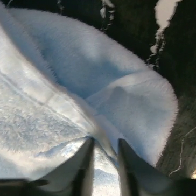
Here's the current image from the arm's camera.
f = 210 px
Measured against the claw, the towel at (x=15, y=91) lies left.
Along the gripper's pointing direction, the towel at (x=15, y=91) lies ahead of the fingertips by 28 millimetres.
